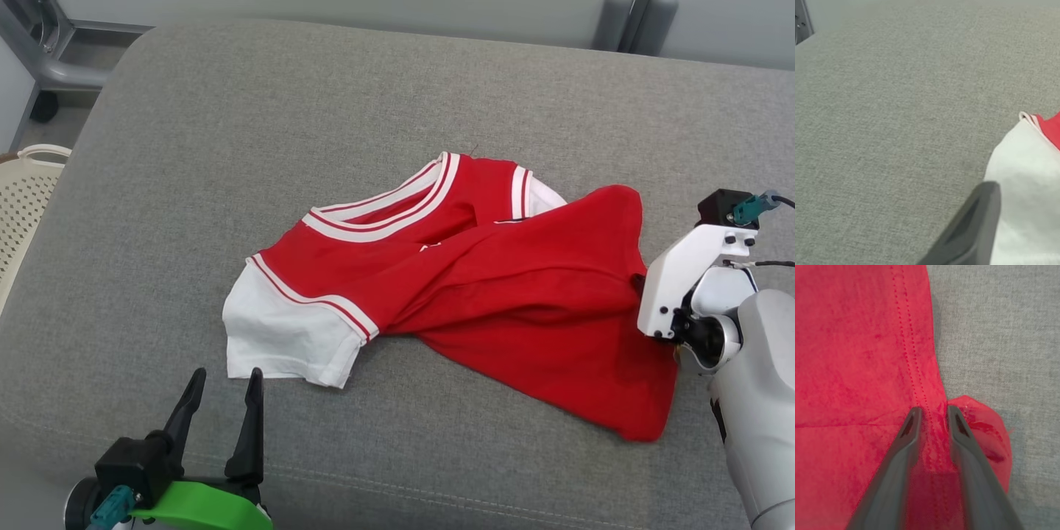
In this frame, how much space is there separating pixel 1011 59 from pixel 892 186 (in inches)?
6.73

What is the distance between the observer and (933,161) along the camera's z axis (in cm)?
25.1

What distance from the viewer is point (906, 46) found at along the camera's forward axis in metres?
0.381

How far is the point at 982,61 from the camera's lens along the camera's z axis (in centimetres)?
34.5

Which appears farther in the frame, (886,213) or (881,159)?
(881,159)

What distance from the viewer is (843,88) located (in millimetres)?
331

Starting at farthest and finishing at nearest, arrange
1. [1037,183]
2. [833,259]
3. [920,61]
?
[920,61] > [833,259] > [1037,183]

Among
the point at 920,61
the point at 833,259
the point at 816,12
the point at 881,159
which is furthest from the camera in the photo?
the point at 816,12

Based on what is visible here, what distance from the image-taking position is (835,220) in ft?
0.750

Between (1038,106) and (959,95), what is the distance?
0.198 feet

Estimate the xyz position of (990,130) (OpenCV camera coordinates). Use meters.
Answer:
(0.042, -0.002, 0.268)

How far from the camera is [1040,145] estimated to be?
0.627 feet

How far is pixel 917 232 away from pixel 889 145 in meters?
0.072

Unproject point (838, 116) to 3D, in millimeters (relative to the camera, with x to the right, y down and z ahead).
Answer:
(-58, -10, 300)

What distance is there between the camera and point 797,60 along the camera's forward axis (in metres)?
0.389

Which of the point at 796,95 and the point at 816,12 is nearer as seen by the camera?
the point at 796,95

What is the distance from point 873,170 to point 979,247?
0.175 m

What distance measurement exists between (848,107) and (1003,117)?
0.111 meters

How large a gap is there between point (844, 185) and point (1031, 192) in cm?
11.7

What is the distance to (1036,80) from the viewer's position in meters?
0.313

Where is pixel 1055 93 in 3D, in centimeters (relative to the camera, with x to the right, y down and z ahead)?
(9.9, -3.3, 29.5)

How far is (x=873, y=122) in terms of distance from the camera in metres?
0.289

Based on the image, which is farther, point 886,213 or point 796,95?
point 796,95
